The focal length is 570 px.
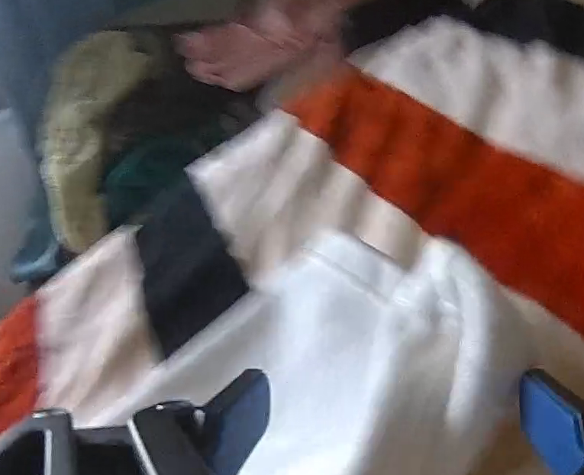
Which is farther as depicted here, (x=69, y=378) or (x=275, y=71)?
(x=275, y=71)

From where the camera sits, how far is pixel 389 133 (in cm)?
46.3

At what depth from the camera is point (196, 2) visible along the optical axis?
53.31 inches

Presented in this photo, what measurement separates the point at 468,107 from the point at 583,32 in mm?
132

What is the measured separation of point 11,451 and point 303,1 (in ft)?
4.18

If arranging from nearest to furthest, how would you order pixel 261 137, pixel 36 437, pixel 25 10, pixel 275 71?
pixel 36 437
pixel 261 137
pixel 275 71
pixel 25 10

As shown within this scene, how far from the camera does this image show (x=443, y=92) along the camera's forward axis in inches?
18.52

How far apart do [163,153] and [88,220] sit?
0.24 m

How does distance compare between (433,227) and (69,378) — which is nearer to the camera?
(433,227)

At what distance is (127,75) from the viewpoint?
1284mm

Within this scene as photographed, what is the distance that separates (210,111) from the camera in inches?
47.93

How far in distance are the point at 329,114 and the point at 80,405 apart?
0.34 meters

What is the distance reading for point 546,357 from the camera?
0.22 meters

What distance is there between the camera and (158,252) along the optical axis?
0.51 m

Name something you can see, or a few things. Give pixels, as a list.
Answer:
- white garment (385, 352)

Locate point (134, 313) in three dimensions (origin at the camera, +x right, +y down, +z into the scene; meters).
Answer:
(-0.131, 0.061, 0.456)

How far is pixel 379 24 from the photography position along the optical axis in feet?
3.36

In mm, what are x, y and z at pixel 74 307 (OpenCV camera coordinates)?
(-211, 65, 516)
